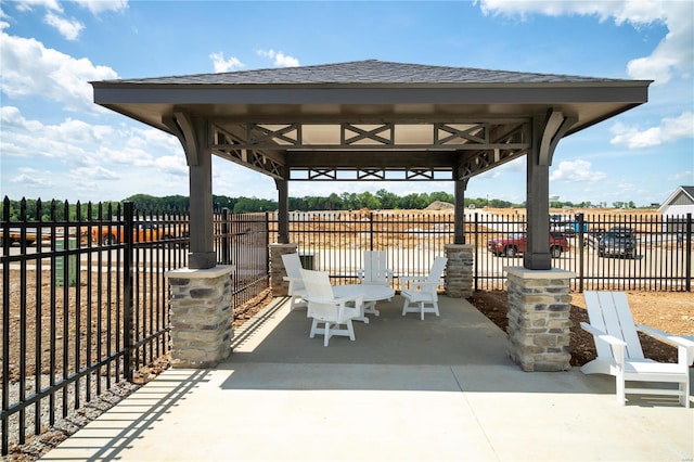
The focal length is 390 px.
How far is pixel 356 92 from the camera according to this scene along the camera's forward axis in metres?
4.05

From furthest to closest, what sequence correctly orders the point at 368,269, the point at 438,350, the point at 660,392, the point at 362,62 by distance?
1. the point at 368,269
2. the point at 362,62
3. the point at 438,350
4. the point at 660,392

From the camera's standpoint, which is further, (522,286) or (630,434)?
(522,286)

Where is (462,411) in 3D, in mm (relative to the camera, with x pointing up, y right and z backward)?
(-1566, 1002, -3371)

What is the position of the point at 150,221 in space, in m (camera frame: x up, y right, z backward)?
(0.10, -2.21, -4.37)

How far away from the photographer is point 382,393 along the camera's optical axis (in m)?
3.73

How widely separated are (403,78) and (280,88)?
1.39m

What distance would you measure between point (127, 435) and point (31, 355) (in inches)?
130

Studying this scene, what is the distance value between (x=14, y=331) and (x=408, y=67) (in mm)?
7217

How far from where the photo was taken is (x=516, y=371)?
432 centimetres

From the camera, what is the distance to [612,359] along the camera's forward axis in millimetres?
3889

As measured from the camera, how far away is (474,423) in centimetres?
317

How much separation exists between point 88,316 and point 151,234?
127 cm

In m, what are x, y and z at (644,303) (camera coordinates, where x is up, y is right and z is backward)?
(-1.52, 6.29, -8.22)

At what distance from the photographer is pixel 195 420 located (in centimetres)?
323

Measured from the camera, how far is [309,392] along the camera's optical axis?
377 cm

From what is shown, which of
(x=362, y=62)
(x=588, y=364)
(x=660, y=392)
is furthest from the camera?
(x=362, y=62)

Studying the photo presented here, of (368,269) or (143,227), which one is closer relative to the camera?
(143,227)

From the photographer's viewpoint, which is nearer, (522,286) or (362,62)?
(522,286)

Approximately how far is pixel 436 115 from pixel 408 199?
5571 cm

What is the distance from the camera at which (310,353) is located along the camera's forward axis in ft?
16.2

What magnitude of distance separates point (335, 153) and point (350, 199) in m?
47.4

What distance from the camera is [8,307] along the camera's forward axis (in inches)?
104
